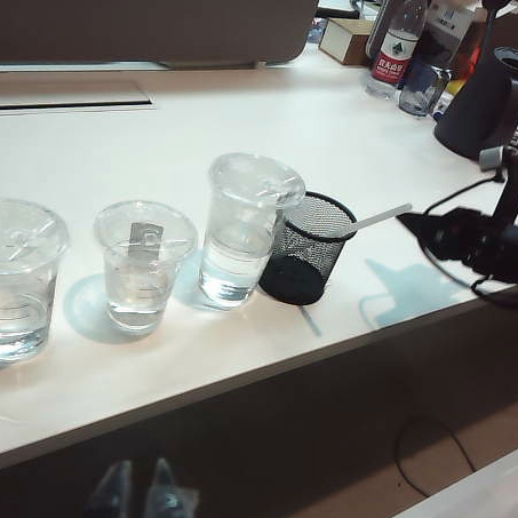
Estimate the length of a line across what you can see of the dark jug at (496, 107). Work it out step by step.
Real size ≈ 11.3 cm
Edges: (464, 85), (517, 121)
Size in pixels = √((517 − 464)² + (121 − 85)²) = 64 px
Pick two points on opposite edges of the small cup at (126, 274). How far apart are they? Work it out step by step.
Real size ≈ 11.7 cm
Edges: (109, 312), (158, 204)
Size in pixels = √((158 − 109)² + (312 − 204)²) = 119 px
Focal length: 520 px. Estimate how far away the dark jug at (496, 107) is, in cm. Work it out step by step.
Depth = focal length × real size ÷ size in pixels = 520 × 11.3 ÷ 64 = 91.8 cm
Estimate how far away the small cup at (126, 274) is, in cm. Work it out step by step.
Depth = focal length × real size ÷ size in pixels = 520 × 11.7 ÷ 119 = 51.1 cm
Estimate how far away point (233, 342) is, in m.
0.537
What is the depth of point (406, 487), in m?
1.279
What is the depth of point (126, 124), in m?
0.846
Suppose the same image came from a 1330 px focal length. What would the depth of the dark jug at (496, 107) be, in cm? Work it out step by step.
Depth = focal length × real size ÷ size in pixels = 1330 × 11.3 ÷ 64 = 234.8 cm
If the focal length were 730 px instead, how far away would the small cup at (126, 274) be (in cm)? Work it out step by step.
Depth = focal length × real size ÷ size in pixels = 730 × 11.7 ÷ 119 = 71.8 cm
